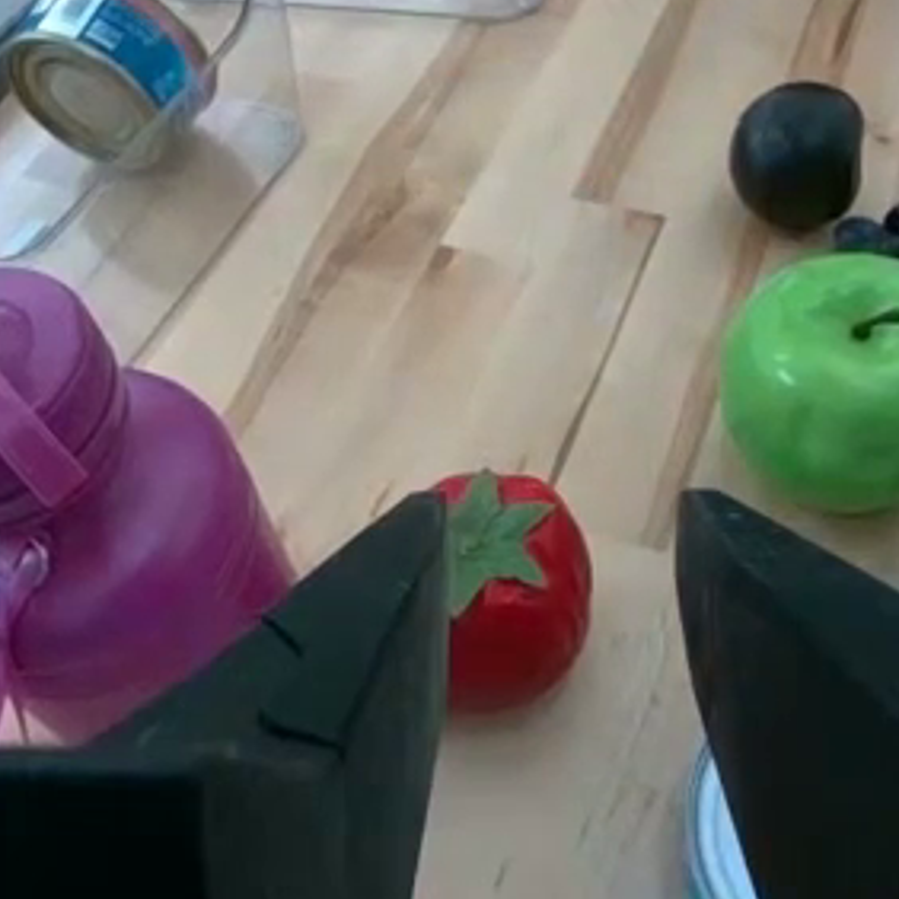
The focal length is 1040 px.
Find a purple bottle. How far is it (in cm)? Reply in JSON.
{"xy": [94, 546], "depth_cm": 19.6}
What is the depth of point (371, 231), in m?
0.456
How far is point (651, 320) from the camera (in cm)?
40.7
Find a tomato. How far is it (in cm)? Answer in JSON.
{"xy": [518, 546], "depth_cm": 28.1}
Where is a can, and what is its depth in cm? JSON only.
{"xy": [106, 55], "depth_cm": 43.3}
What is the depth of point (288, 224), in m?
0.465
